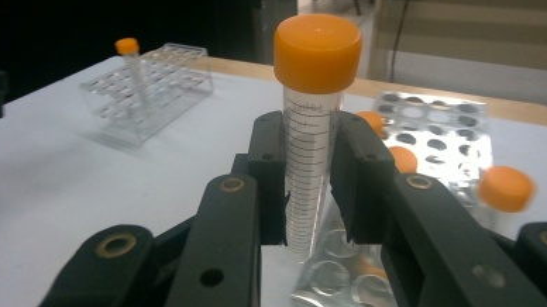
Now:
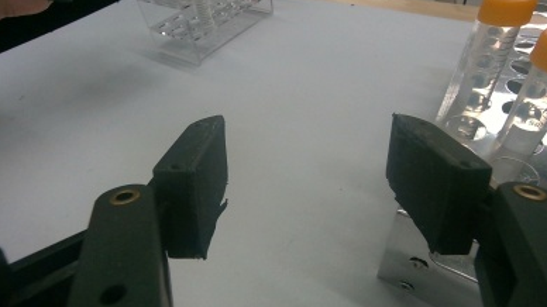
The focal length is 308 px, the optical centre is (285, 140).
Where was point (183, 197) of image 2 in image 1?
on the gripper
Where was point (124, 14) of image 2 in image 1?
[69, 93]
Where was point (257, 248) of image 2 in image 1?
out of view
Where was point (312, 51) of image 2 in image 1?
[247, 128]
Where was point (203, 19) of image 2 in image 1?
[145, 103]
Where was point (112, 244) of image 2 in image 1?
on the gripper
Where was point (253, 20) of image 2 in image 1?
[195, 99]
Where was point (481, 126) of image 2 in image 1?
hidden
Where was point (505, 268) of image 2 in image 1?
on the gripper
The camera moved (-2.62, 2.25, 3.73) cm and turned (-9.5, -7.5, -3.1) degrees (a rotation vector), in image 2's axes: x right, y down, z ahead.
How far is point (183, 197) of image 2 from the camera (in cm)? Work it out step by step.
In image 1: it moves with the camera, so can't triangulate
Depth ≈ 7.3 cm
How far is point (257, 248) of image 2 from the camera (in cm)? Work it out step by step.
In image 1: out of view, so can't triangulate
Depth ≈ 19.9 cm
